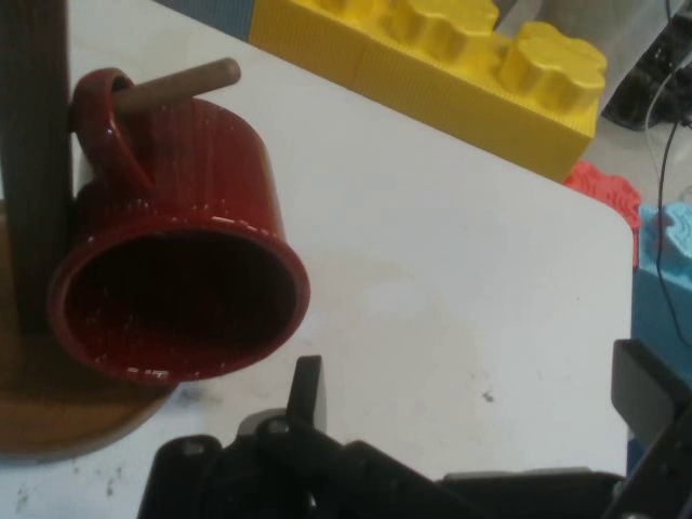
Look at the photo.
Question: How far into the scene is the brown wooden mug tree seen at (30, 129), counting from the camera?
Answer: approx. 23.0 cm

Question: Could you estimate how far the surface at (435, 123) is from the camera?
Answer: approx. 84.0 cm

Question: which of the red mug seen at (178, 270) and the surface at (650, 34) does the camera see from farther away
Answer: the surface at (650, 34)

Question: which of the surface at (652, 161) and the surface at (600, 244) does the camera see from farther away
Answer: the surface at (652, 161)

